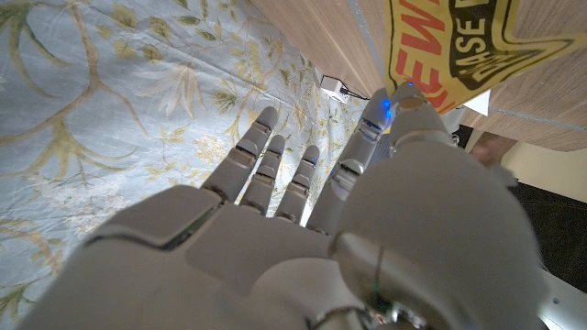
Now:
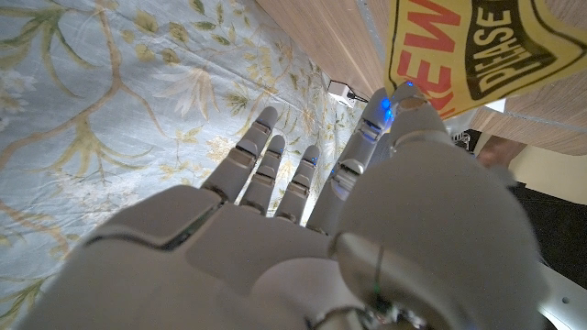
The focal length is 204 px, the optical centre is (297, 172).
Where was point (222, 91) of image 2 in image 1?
[209, 88]
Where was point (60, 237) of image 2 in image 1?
[41, 243]
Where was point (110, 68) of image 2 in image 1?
[87, 66]
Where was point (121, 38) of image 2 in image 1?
[97, 33]
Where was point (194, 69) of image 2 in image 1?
[179, 66]
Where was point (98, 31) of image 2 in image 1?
[72, 27]
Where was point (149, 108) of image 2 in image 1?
[131, 107]
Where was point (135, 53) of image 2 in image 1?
[113, 50]
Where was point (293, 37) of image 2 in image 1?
[284, 31]
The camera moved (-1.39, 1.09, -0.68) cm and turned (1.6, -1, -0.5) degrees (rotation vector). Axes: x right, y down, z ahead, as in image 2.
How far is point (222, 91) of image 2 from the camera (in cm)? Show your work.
Same point in image 1: (209, 88)
Lens distortion: small, but non-square pixels can throw off triangulation
Depth by eye ≈ 45.3 cm
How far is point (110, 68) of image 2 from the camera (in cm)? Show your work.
Same point in image 1: (87, 66)
Lens distortion: small, but non-square pixels can throw off triangulation
Depth by eye ≈ 33.2 cm
